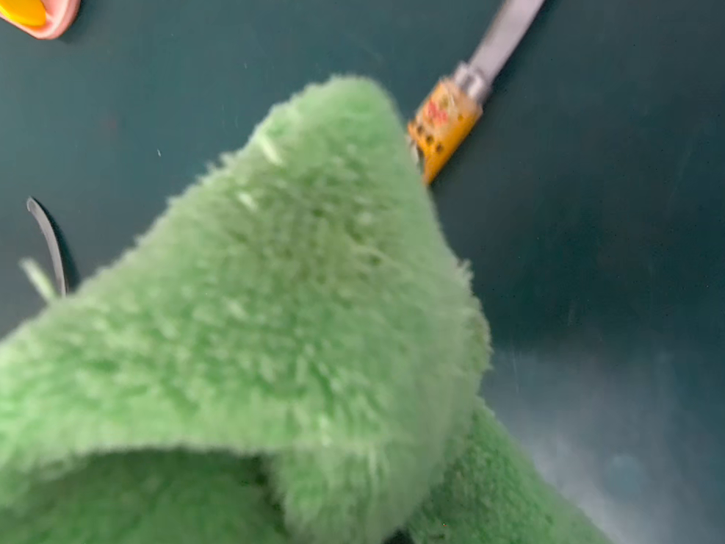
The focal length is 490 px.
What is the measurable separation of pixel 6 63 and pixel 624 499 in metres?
0.511

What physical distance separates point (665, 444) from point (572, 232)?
0.076 metres

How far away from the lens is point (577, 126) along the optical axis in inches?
7.80

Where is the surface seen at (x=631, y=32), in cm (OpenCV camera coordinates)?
(9.8, -8.4, 18.7)

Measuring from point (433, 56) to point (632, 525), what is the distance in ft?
0.615

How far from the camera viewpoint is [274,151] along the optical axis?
0.217 ft

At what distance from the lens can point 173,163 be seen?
29.7 cm

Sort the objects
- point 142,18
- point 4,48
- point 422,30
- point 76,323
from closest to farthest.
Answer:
point 76,323 → point 422,30 → point 142,18 → point 4,48

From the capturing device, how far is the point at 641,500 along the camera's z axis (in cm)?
20.4

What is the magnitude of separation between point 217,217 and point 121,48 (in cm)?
32.6

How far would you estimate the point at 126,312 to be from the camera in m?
0.056

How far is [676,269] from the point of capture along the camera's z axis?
19.0 cm

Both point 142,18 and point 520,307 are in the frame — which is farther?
point 142,18

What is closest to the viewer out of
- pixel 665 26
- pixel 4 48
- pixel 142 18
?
pixel 665 26

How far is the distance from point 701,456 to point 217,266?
0.198 meters

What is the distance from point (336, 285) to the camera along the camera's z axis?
0.063m

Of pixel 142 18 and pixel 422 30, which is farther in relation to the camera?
pixel 142 18

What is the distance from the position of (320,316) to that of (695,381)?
179 millimetres

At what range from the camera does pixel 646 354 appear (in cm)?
19.8

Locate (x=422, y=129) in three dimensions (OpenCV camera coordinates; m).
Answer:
(0.024, -0.056, 0.204)

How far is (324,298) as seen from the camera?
6.2 centimetres

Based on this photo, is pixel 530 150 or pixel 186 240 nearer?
pixel 186 240

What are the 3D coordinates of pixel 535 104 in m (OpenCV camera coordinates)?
(0.069, -0.064, 0.203)
